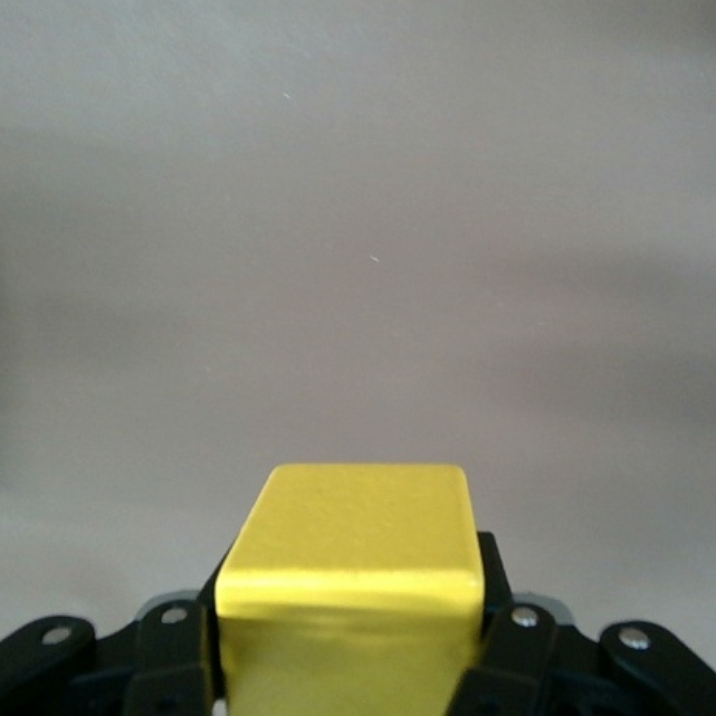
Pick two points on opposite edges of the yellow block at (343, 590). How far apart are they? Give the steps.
True size ≈ 5.0 cm
Endpoints: (216, 590), (482, 590)
Size in pixels = 482 - 216 = 266 px
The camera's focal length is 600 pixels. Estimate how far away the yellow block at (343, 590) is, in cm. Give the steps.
Distance = focal length * true size / size in pixels = 600 * 5.0 / 266 = 11.3 cm
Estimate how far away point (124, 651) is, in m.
0.109
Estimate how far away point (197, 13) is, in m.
0.451
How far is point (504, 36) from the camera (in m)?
0.445
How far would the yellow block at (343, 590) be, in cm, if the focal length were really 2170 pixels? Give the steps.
Distance = focal length * true size / size in pixels = 2170 * 5.0 / 266 = 40.8 cm
